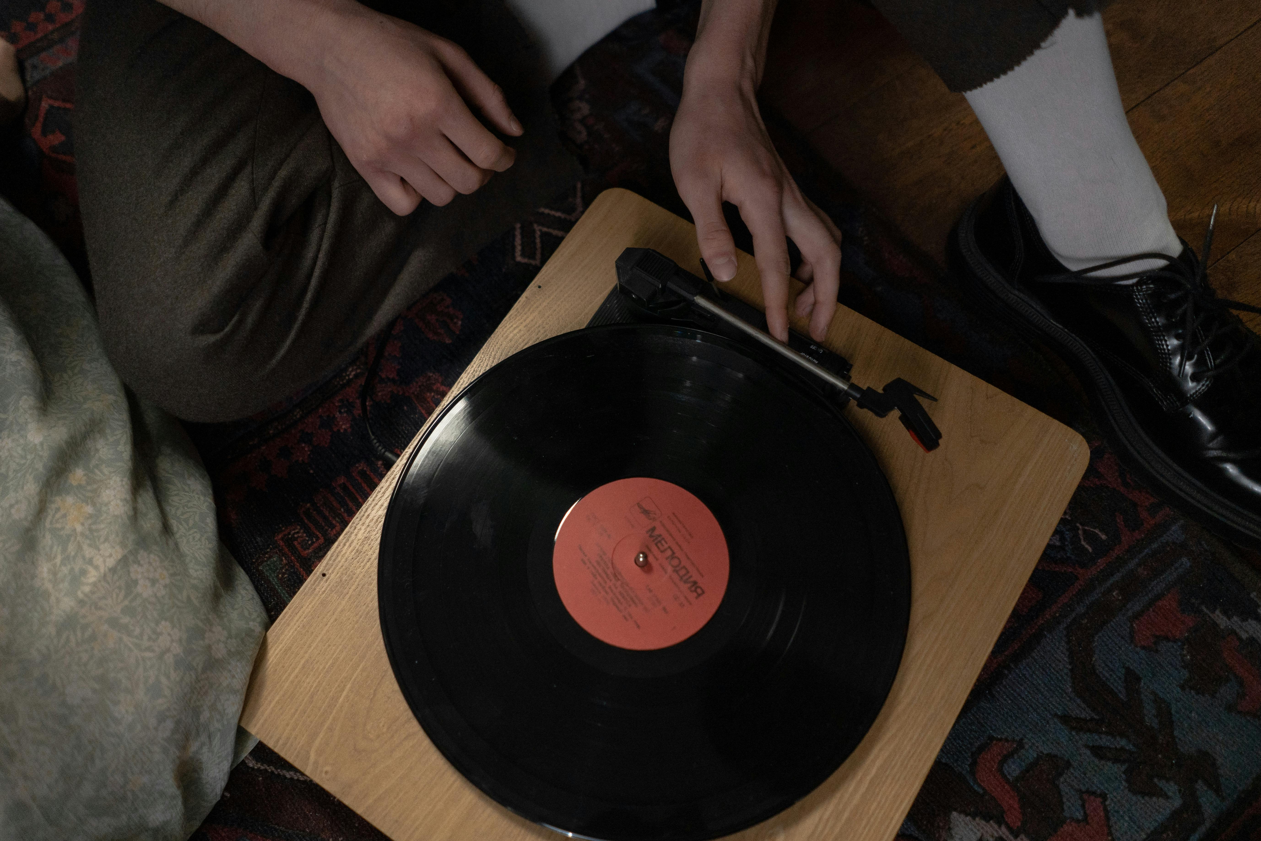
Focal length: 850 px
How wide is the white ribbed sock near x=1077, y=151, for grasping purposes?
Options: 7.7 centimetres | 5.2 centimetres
7.7 centimetres
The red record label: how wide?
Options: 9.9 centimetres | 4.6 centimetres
9.9 centimetres
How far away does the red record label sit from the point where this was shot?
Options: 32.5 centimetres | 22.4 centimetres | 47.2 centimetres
47.2 centimetres
